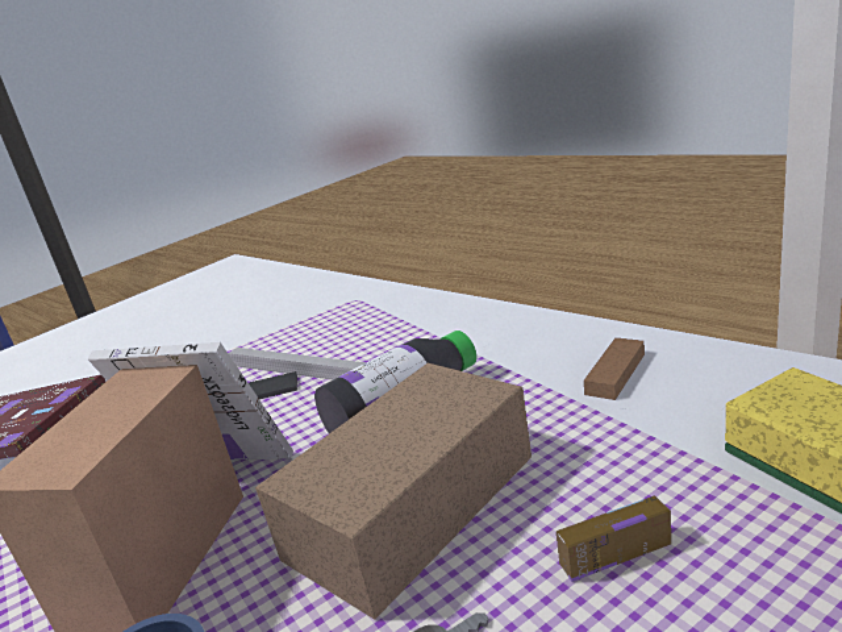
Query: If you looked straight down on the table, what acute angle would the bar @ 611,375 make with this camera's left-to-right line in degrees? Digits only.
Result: 56
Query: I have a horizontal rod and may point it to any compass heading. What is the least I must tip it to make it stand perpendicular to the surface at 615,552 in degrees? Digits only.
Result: 0
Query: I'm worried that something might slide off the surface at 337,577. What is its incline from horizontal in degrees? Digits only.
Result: 90
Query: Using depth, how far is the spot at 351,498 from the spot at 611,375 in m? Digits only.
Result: 0.221
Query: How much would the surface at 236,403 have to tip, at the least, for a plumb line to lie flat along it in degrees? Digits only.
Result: 21
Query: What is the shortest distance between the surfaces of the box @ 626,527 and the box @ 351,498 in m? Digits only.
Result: 0.057
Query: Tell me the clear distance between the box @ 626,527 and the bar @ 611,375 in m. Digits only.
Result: 0.126
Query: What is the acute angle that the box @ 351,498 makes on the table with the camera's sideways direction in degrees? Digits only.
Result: 50
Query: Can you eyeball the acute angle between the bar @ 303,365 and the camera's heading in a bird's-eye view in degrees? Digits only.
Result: 57
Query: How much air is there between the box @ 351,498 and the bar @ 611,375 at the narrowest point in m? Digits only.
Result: 0.080
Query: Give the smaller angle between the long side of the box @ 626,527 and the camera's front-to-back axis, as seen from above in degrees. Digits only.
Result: 78
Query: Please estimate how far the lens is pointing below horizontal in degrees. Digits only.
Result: 24
